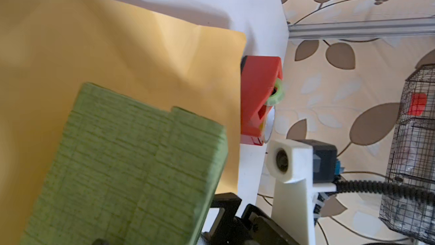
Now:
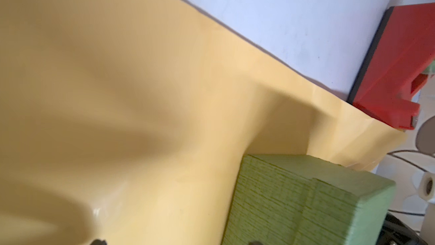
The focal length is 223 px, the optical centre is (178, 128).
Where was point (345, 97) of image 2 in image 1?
hidden
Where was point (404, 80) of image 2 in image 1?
[252, 111]
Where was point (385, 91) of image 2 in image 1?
[242, 119]
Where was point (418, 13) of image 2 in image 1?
[260, 63]
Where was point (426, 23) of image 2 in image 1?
[263, 70]
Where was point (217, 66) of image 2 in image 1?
hidden
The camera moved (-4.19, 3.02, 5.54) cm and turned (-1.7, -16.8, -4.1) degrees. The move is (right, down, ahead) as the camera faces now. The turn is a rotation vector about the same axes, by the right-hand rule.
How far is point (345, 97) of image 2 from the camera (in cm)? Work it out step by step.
Same point in image 1: hidden, so can't triangulate
Depth ≈ 29.1 cm
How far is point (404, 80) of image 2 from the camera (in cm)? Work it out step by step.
Same point in image 1: (252, 111)
Lens distortion: small
Without the rotation = (252, 111) rotated by (1.7, 16.8, 4.1) degrees = (337, 110)
Shift in x = 337 − 404 = -67 px
Pixels from centre = 337 − 178 = 159 px
Depth = (focal length × move right − pixels from centre × move ahead) / shift = (223 × (-4.19) − 159 × 5.54) / (-67) = (-934.37 − 880.86) / (-67) = -1815.23 / (-67) = 27.1 cm
